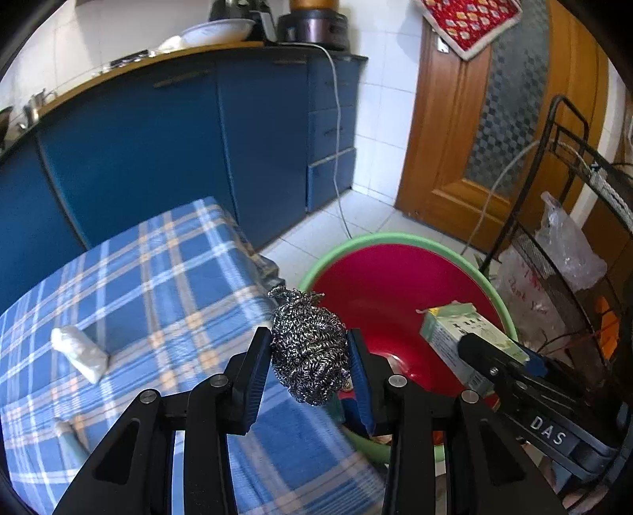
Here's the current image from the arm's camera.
(1) So how far away from us is the coiled steel-wool scourer at pixel (311, 349) in this picture?
A) 4.9 centimeters
B) 10.6 centimeters
C) 7.2 centimeters
D) 15.6 centimeters
Solution: B) 10.6 centimeters
(2) How far is it from the coiled steel-wool scourer at pixel (311, 349) over to the surface at (215, 372)?
A) 2.0 centimeters
B) 4.2 centimeters
C) 9.0 centimeters
Solution: C) 9.0 centimeters
(3) What distance is there between the surface at (202, 169) and the surface at (467, 241)?
A) 77.2 centimeters
B) 34.0 centimeters
C) 51.2 centimeters
D) 116.4 centimeters
Solution: D) 116.4 centimeters
(4) How far does the camera sit from the surface at (267, 179)?
A) 26.0 centimeters
B) 81.8 centimeters
C) 46.2 centimeters
Solution: B) 81.8 centimeters
